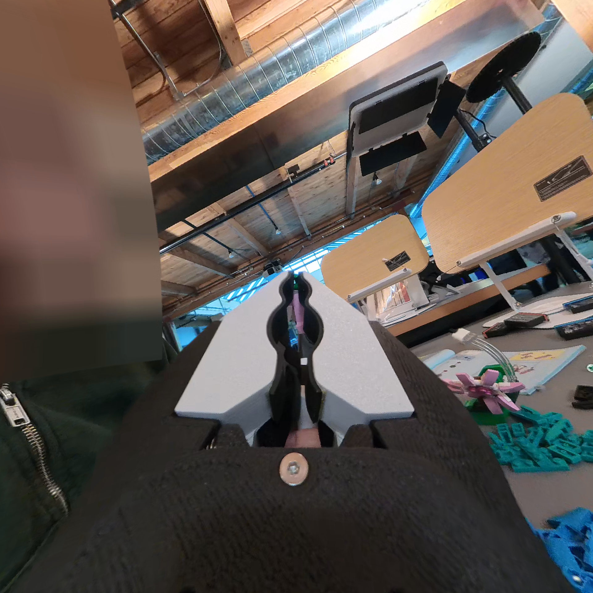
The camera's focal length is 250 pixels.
the built pink flower at 484,389 further than 10cm from cam Yes
depth of the point at 388,310
In centimetres, please. Around 95.9cm
Tell me how far into the scene the point at 481,248 sits, measured from the camera. In centimetres, please. Around 56.7cm
Tell me the distance between the camera and the point at 381,298. In centimetres, please. Around 100.6cm
camera to the point at 99,398 distance pls
In centimetres, please. Around 23.9cm
Along the viewing direction, how far away is the point at 193,204 in centimetres? Around 253.8cm
What's the distance between the point at 481,248 and the built pink flower at 484,389 in centimetres? Around 46.2cm
